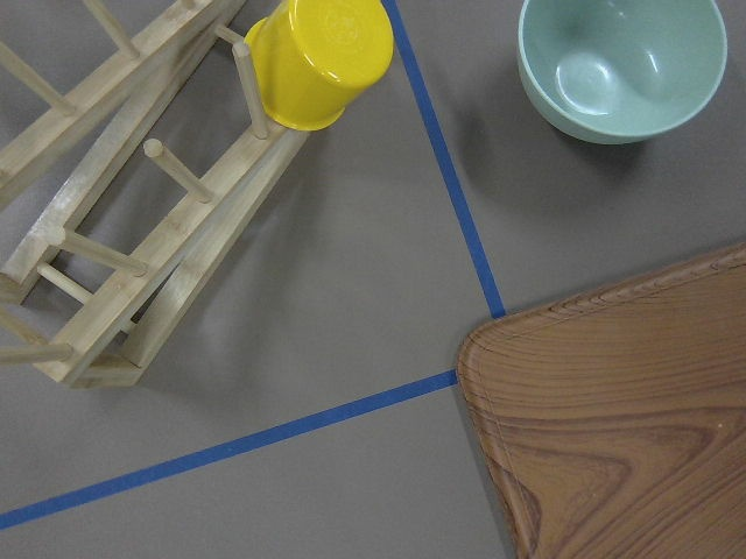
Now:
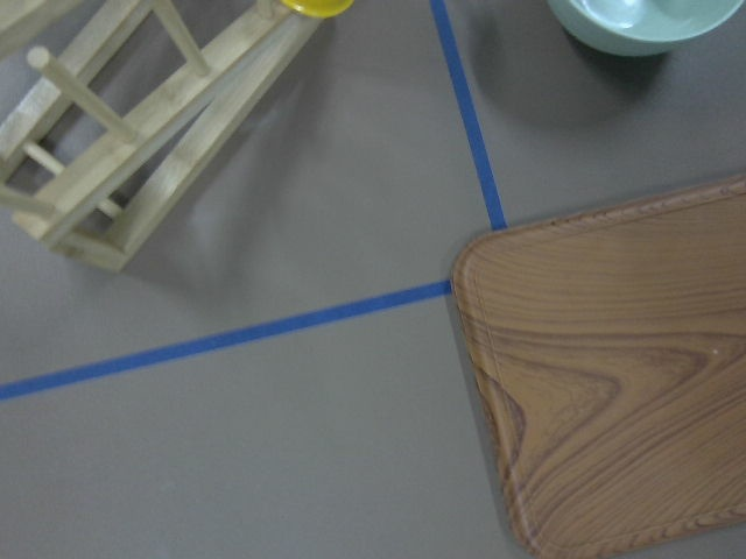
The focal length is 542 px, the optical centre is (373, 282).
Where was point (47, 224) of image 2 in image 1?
[66, 366]
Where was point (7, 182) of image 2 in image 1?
[23, 301]
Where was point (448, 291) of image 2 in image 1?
[454, 382]
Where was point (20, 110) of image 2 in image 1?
[32, 233]
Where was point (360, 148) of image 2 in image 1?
[359, 246]
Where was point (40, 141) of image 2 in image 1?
[52, 260]
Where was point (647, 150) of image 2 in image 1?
[636, 229]
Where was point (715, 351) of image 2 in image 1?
[720, 425]
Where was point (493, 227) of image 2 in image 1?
[493, 315]
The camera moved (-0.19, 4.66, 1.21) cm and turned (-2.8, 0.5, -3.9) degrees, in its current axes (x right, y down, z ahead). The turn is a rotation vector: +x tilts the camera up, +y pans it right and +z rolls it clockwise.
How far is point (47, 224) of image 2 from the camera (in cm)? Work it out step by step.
Match in image 1: (66, 366)
Lens distortion: small
Corrected for the turn = (66, 366) rotated by (2.8, -0.5, 3.9) degrees = (57, 318)
Parallax in y = 318 − 224 = 94 px
Pixels from centre = 318 − 282 = 36 px
Depth = (focal length × move down − pixels from centre × move ahead) / parallax = (542 × 4.66 − 36 × 1.21) / 94 = (2525.72 − 43.56) / 94 = 2482.16 / 94 = 26.4 cm
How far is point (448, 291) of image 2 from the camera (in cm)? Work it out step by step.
Match in image 1: (454, 382)
Lens distortion: small
Corrected for the turn = (454, 382) rotated by (2.8, -0.5, 3.9) degrees = (443, 360)
Parallax in y = 360 − 291 = 69 px
Pixels from centre = 360 − 282 = 78 px
Depth = (focal length × move down − pixels from centre × move ahead) / parallax = (542 × 4.66 − 78 × 1.21) / 69 = (2525.72 − 94.38) / 69 = 2431.34 / 69 = 35.2 cm
